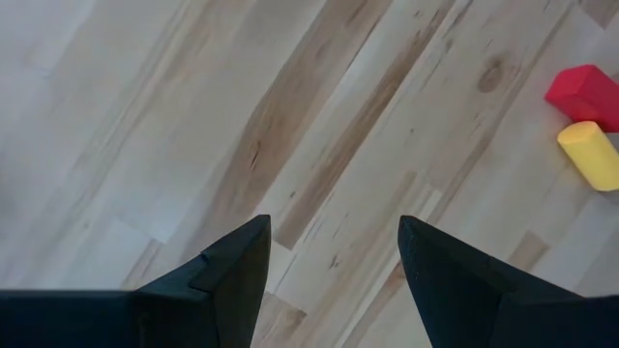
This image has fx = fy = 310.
As seen in this image, should the gripper go down or up to get clear of the red bar block at (x=583, y=92)?
Answer: Down.
Assuming the camera doesn't move, which way should the yellow cylinder at (x=583, y=140) be pushed sideways so it sits in the horizontal centre of the image?
Answer: Left.
Which way do we move the red bar block at (x=583, y=92) to line it up with the gripper, right or left in the photo?
Answer: Left.
